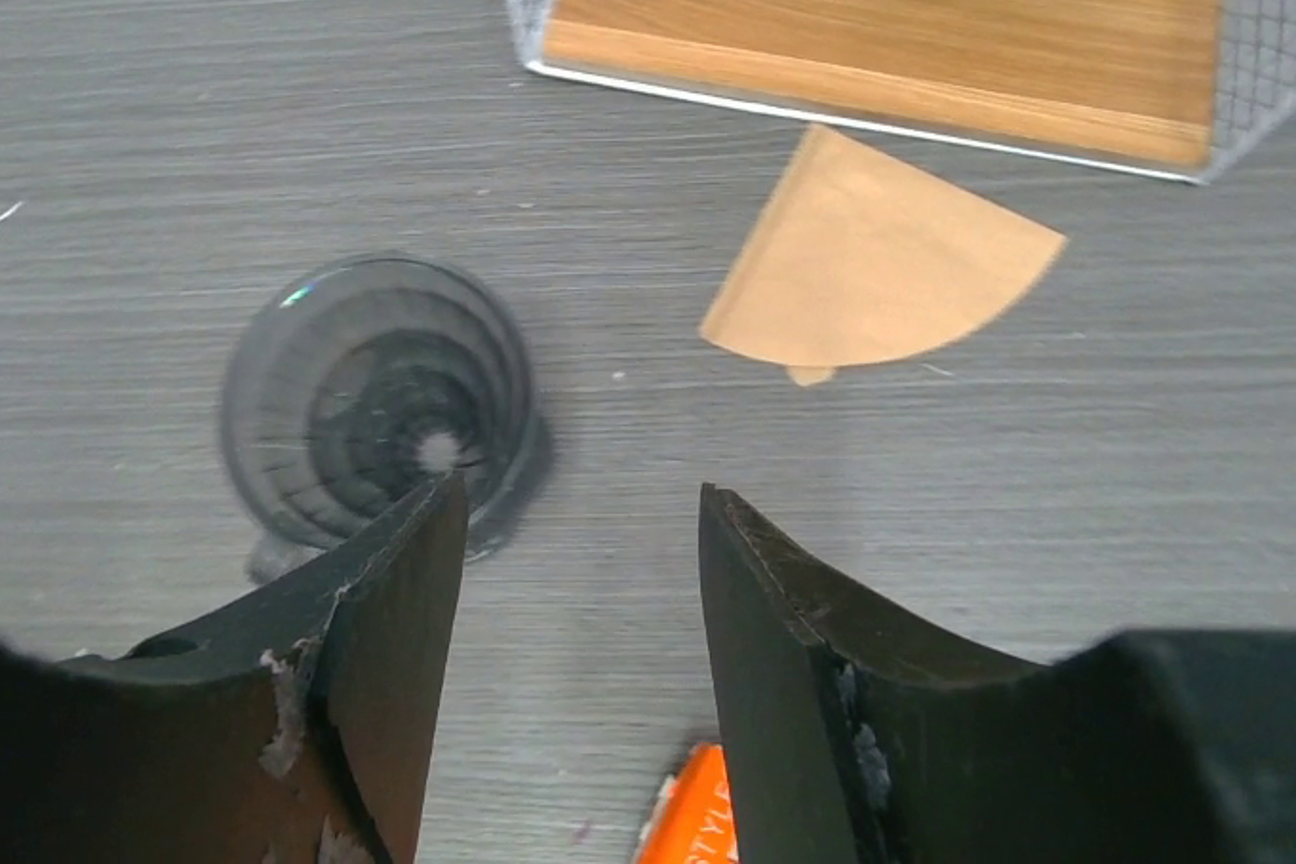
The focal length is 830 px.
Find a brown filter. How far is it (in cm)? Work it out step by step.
Position in the image: (883, 263)
Opposite edges: (755, 228), (974, 329)
Span in pixels = √((974 − 755)² + (329 − 228)²) = 241 px
Actual span ≈ 10.1 cm
Distance = focal length × actual span / span in pixels = 830 × 10.1 / 241 = 34.8 cm
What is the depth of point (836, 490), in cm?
32.8
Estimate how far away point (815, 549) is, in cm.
32.3
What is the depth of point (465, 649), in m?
0.324
